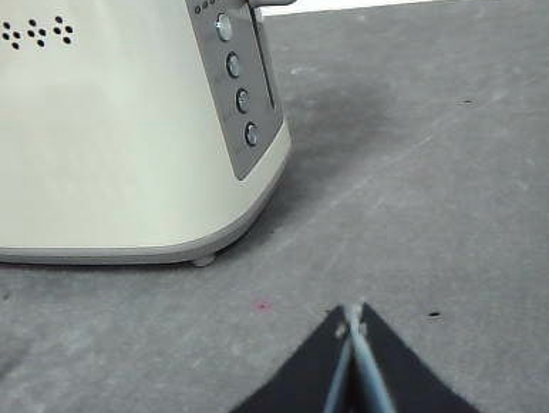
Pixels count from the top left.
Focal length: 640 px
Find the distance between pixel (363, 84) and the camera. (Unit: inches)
22.1 inches.

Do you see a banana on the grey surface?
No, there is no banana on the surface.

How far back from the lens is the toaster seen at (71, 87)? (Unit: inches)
Looks like 12.4 inches.

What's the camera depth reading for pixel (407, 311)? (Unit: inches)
12.2 inches from the camera.

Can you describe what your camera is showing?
A cream-coloured toaster with a grey panel of round buttons stands on a mottled grey surface, with my gripper's fingertips at the bottom of the view.

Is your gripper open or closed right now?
My gripper is closed, with its fingertips together.

